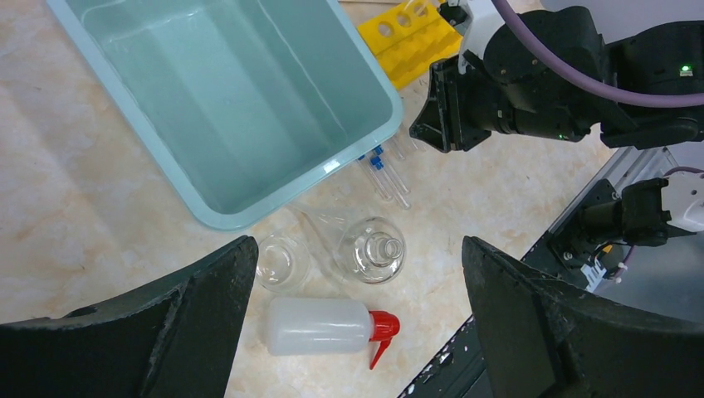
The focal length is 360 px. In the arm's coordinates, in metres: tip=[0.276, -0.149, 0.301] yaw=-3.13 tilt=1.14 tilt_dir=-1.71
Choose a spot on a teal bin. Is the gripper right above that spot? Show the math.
Teal bin: pixel (252, 93)
Where the gripper would land: (279, 272)
Gap right in the image ≈ -0.047 m
Gap up in the image ≈ 0.216 m
Image right, in the arm's axes = (cos(yaw), sin(yaw)) = (cos(-3.13), sin(-3.13)) = (-1.000, -0.012)
Image up, in the arm's axes = (-sin(yaw), cos(yaw)) = (0.012, -1.000)
Move = gap right · image right + gap up · image up = -0.047 · (-1.000, -0.012) + 0.216 · (0.012, -1.000) = (0.050, -0.215) m
Goal = tip + move = (0.276, -0.149) + (0.050, -0.215) = (0.326, -0.364) m
Distance to move = √(0.050² + (-0.215)²) = 0.221 m
Lined up (within 0.02 m)? 0.221 ≥ 0.02, so no
